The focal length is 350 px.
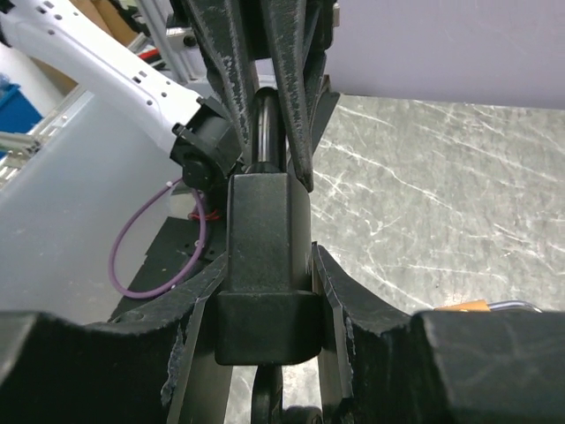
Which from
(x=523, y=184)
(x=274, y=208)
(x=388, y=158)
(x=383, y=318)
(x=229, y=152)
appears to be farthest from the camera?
(x=388, y=158)

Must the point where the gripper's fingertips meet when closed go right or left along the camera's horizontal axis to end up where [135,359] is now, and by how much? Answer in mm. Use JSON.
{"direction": "left", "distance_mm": 17}

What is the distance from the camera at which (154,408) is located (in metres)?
0.06

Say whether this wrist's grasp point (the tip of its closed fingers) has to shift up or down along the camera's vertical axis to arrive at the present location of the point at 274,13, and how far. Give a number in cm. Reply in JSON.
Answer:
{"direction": "up", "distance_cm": 7.7}

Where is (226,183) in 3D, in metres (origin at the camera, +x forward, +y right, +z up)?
(0.432, -0.077, 0.033)

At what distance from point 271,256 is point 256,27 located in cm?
7.2

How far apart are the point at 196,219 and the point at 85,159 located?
11.96 inches

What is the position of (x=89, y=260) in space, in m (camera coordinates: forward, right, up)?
(0.488, -0.282, -0.071)

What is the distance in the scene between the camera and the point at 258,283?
0.302 feet

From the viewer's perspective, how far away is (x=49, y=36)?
33.4 cm

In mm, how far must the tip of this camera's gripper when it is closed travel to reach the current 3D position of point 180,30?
110

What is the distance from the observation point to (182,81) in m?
0.73

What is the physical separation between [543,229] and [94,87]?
519 mm

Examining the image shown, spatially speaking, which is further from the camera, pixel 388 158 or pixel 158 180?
pixel 158 180

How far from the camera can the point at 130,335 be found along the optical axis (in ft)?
0.16

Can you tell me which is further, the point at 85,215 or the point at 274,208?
the point at 85,215

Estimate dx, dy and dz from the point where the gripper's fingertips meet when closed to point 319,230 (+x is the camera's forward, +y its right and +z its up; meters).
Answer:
(0.298, 0.044, -0.007)

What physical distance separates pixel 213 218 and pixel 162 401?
16.54 inches

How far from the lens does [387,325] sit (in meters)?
0.07

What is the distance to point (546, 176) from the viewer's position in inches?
16.75

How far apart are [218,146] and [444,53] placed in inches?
14.69

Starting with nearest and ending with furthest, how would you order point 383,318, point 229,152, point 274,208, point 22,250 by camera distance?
1. point 383,318
2. point 274,208
3. point 229,152
4. point 22,250

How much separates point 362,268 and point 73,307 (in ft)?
1.22

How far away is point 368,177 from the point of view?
0.48 m

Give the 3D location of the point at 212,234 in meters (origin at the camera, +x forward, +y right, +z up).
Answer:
(0.467, -0.103, -0.033)

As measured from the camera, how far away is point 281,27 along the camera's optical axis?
10.3cm

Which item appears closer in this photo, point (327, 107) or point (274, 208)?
point (274, 208)
